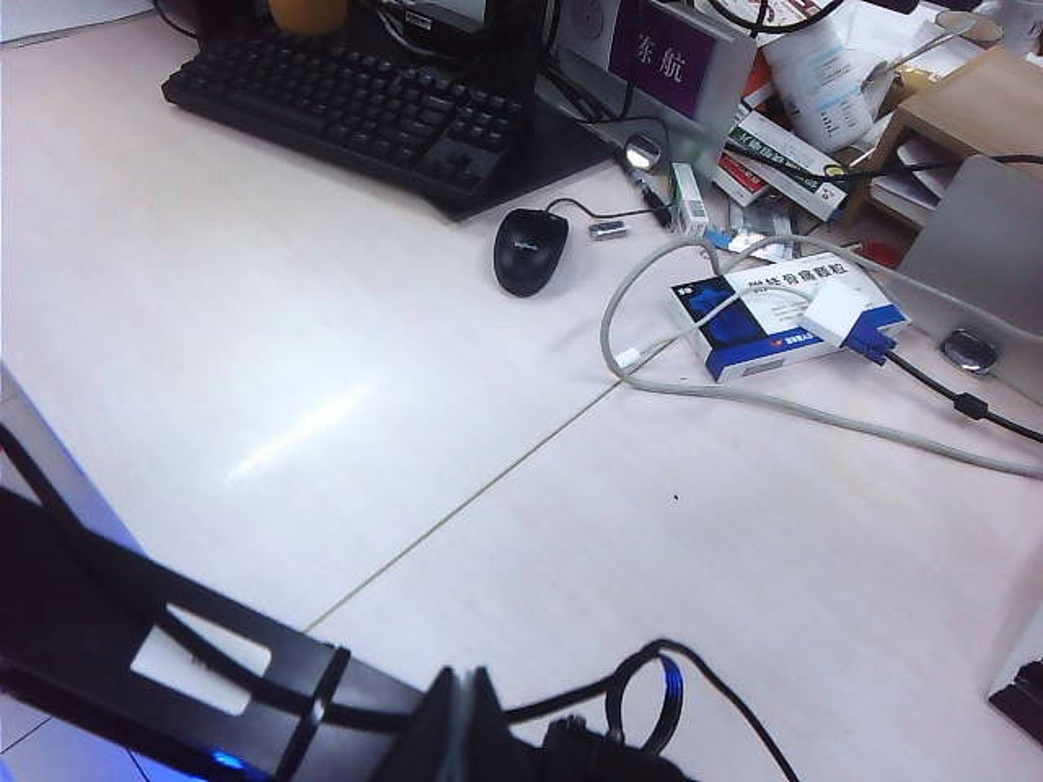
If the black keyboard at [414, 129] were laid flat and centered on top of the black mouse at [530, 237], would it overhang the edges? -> Yes
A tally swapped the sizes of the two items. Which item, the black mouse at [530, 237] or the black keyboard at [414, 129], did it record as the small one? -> The black keyboard
